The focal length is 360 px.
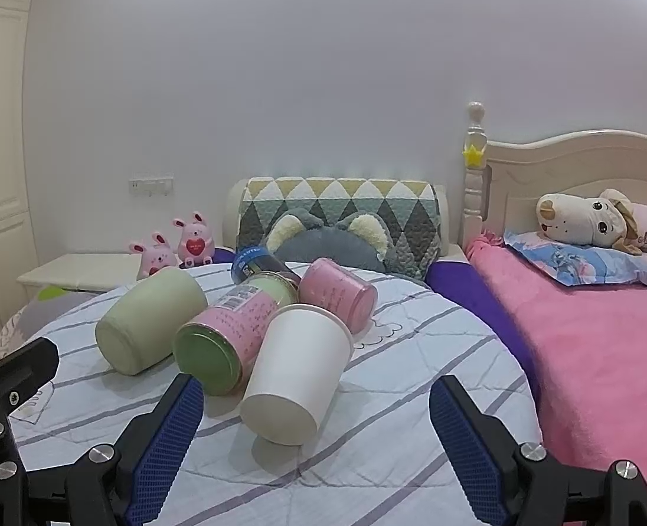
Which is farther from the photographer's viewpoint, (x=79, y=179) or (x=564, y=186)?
(x=79, y=179)

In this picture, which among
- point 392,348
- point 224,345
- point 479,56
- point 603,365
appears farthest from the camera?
point 479,56

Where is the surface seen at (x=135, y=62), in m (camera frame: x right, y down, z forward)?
(-0.789, -0.872, 1.234)

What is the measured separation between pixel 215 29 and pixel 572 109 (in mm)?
1399

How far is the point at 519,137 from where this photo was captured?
1144 millimetres

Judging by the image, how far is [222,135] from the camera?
4.287 ft

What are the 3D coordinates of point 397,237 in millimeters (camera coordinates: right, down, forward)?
(228, -81, 1108)

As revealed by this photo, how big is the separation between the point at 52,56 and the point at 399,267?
75.93 inches

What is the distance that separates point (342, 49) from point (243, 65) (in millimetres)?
368

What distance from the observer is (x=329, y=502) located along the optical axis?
17.5cm

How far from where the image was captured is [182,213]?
4.723 feet

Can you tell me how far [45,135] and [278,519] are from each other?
2047 millimetres

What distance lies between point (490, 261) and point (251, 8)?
1.246 m

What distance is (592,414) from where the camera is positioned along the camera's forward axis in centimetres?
41.3

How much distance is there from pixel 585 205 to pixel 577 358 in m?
0.697

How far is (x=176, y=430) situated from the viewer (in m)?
0.089

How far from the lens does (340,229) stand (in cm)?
106.0

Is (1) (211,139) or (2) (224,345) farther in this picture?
(1) (211,139)

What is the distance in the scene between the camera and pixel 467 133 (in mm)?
1172

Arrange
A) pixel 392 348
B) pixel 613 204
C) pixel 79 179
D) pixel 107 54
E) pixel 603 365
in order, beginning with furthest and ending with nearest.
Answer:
pixel 79 179, pixel 107 54, pixel 613 204, pixel 603 365, pixel 392 348

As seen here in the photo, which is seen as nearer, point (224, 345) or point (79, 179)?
point (224, 345)

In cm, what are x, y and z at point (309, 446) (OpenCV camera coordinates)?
(-0.9, 12.1, 22.0)

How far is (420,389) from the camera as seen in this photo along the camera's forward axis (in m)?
0.278
